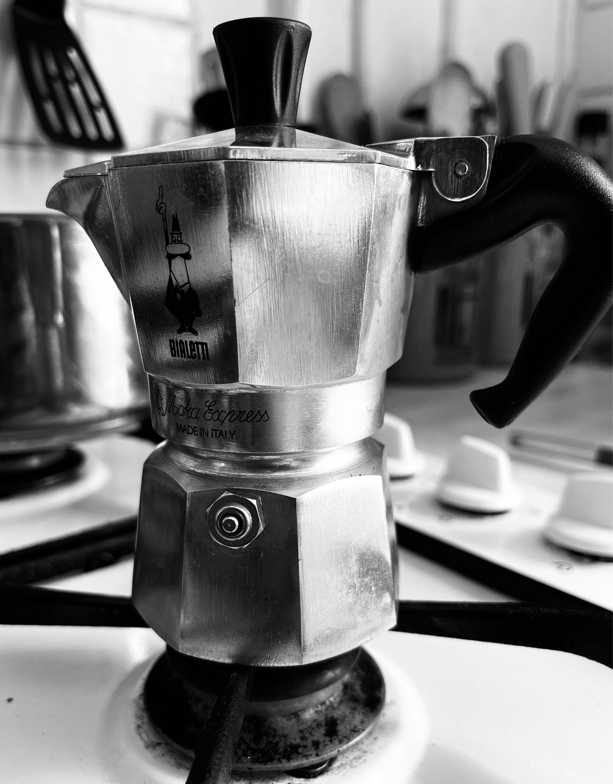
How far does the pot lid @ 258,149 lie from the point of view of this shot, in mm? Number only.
212
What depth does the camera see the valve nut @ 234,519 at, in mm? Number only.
234
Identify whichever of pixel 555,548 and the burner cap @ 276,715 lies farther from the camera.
pixel 555,548
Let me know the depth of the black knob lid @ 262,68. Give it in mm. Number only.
231
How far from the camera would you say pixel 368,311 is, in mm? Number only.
231
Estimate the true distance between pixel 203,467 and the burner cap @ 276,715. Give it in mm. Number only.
59
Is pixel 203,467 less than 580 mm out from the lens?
Yes.
